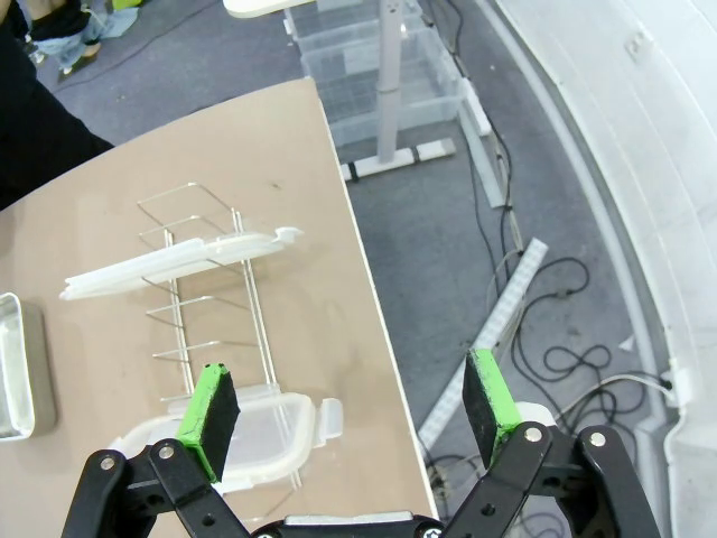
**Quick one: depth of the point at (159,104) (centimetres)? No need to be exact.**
154 cm

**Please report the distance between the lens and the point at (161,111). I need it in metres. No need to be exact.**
1.53 m

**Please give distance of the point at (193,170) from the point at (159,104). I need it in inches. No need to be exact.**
56 in

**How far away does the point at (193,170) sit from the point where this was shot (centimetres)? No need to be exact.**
48 cm

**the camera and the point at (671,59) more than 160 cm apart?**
no

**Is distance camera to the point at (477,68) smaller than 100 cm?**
no

